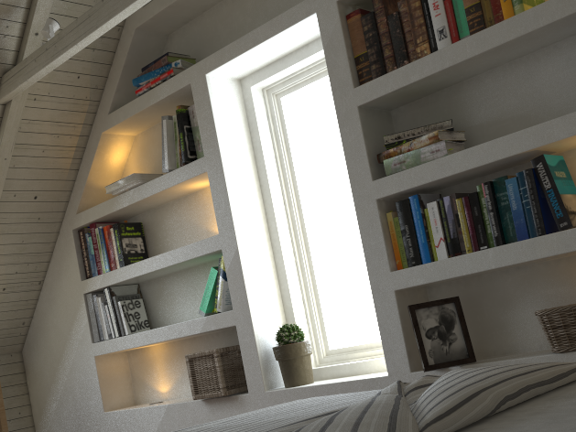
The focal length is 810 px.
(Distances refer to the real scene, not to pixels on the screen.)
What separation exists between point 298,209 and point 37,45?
130 centimetres

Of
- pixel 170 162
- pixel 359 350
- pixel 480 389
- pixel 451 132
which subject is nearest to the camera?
pixel 480 389

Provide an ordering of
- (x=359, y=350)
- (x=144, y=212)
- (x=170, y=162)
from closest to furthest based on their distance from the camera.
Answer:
1. (x=359, y=350)
2. (x=170, y=162)
3. (x=144, y=212)

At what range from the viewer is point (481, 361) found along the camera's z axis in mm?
2634

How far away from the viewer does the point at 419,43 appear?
2755 millimetres

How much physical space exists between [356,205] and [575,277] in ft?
2.49

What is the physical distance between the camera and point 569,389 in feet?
5.13

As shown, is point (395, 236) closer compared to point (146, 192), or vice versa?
point (395, 236)

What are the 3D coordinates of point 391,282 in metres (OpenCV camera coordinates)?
(0.35, 0.23, 2.79)

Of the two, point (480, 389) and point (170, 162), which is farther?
point (170, 162)

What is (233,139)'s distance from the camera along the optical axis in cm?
341

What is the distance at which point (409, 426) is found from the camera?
113 centimetres

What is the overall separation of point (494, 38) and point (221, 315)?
1523 millimetres

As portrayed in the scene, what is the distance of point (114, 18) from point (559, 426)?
2.26 metres

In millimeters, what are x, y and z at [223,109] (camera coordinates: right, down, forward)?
(-270, -441, 3410)

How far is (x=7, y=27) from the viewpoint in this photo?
333cm

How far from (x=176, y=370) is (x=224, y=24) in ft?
5.30

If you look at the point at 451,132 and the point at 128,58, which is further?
the point at 128,58

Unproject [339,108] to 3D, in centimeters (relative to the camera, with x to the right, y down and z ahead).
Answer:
(18, -38, 293)

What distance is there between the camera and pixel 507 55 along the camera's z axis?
265 cm

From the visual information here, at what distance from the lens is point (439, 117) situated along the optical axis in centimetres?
290

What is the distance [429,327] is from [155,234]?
171cm

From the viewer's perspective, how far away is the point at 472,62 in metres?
2.65
